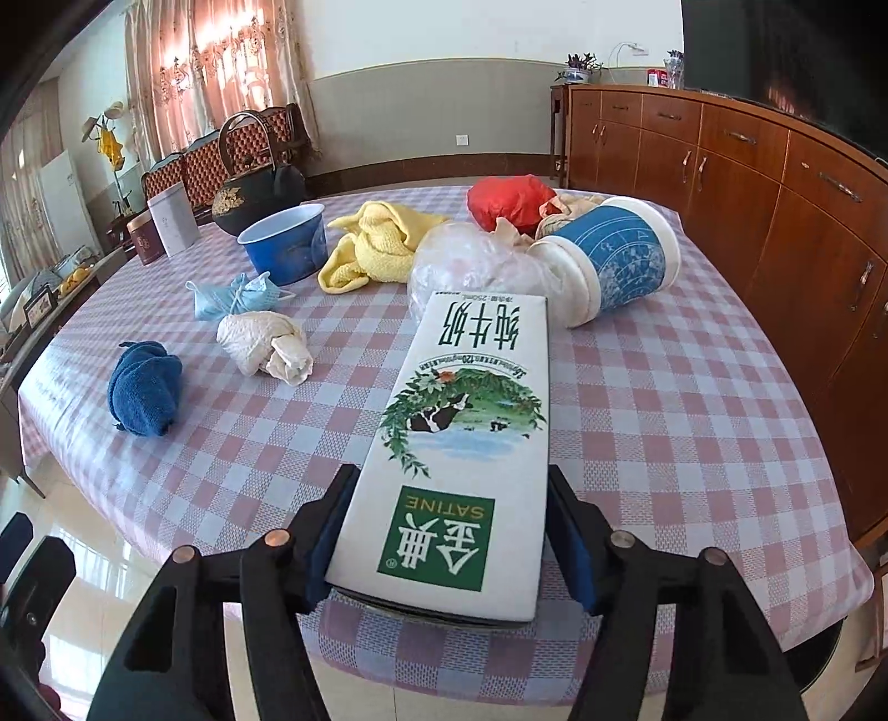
The distance separating the light blue face mask near (236,296) and the white crumpled wad near (263,346) is roughly 8.8 centimeters.
Measured across, the milk carton comes to 5.2 centimeters.
In the depth comparison of the yellow cloth and the white crumpled wad, the closer one is the white crumpled wad.
